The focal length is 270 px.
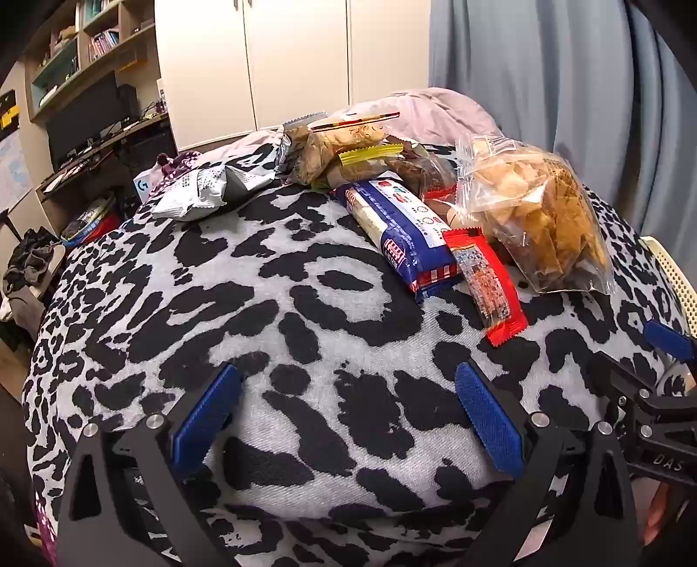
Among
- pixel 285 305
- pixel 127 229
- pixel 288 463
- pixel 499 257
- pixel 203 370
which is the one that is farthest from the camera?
pixel 127 229

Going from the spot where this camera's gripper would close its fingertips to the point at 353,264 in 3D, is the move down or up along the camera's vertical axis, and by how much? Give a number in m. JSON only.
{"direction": "up", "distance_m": 0.049}

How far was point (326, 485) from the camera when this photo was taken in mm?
83

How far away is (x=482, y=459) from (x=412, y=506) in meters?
0.04

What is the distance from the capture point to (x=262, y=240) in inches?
7.17

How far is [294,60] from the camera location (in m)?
0.84

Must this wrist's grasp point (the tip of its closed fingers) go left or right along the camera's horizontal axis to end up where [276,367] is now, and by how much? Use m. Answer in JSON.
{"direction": "left", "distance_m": 0.033}

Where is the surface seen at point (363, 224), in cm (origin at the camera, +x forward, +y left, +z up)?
(18.1, -1.0, 4.3)

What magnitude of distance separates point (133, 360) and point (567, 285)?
27.4 cm

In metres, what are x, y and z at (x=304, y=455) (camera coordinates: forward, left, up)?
(0.091, 0.017, -0.067)

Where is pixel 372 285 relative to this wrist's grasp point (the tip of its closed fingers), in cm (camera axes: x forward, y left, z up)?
(2.0, -1.4, 3.6)

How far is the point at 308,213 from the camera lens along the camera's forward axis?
20.5 cm

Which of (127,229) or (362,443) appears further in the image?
(127,229)

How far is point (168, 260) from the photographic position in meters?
0.17

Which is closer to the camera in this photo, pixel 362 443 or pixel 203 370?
pixel 362 443

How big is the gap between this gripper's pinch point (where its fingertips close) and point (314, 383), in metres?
0.02

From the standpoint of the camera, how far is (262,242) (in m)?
0.18

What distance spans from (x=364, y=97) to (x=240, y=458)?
1.33 metres

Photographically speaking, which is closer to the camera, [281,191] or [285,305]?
[285,305]

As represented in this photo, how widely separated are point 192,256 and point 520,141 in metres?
1.00

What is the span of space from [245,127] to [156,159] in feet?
1.75

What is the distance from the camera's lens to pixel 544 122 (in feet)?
1.63

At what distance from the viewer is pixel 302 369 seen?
0.388 feet

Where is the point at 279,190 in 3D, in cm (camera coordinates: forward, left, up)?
(23.2, 6.3, 9.0)

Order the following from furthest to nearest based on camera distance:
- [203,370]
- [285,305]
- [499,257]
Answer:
[499,257]
[285,305]
[203,370]

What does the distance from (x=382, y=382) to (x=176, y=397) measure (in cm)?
10.1

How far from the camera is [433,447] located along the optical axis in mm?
92
